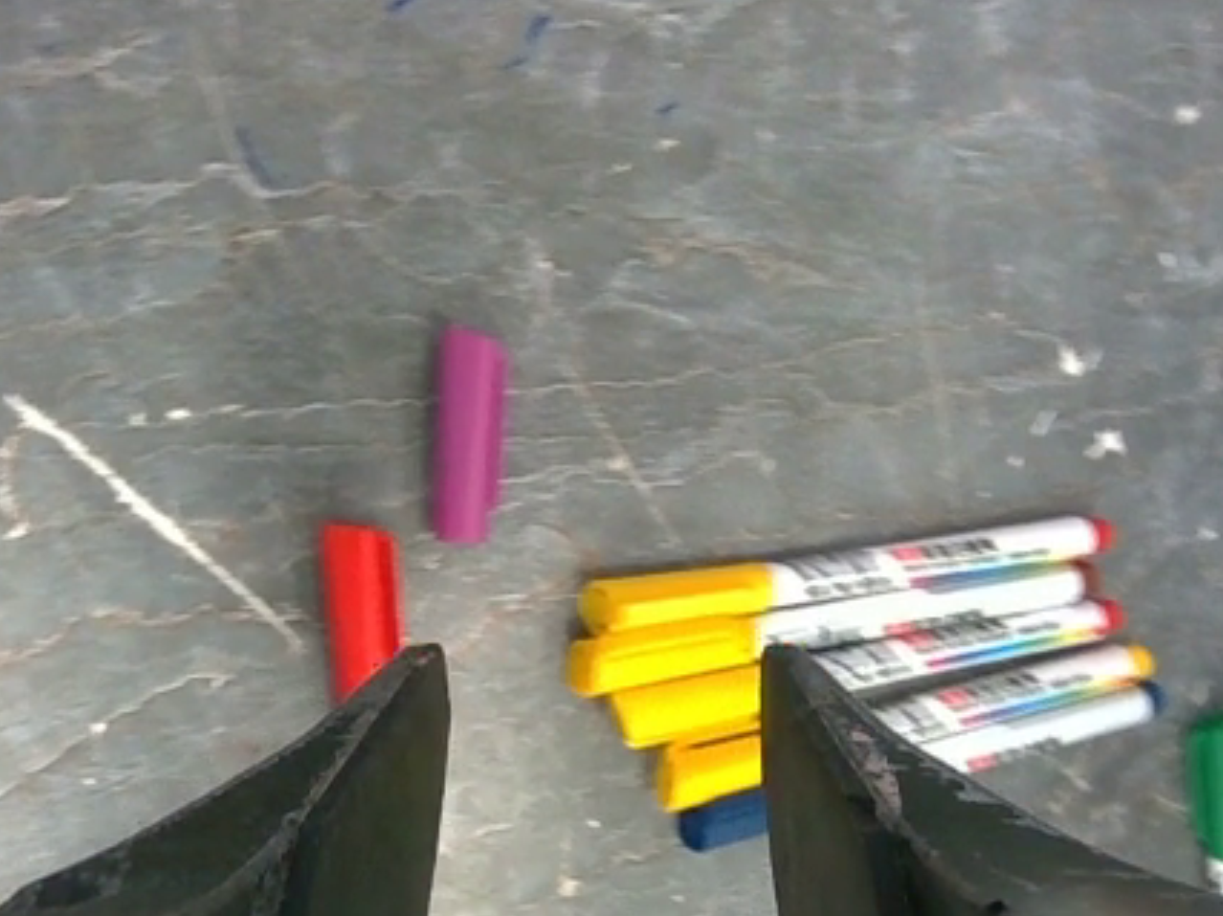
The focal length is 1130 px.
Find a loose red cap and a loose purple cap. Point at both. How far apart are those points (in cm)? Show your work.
Loose red cap: pixel (360, 607), depth ≈ 21.2 cm
Loose purple cap: pixel (466, 429), depth ≈ 21.8 cm
Gap across the image ≈ 3.9 cm
Depth gap = 21.8 - 21.2 = 0.6 cm
Straight-line distance = √(gap across the image² + depth gap²) = √(3.9² + 0.6²) = 3.9 cm
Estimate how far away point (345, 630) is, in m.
0.213
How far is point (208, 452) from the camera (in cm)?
21.0
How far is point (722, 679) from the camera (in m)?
0.246
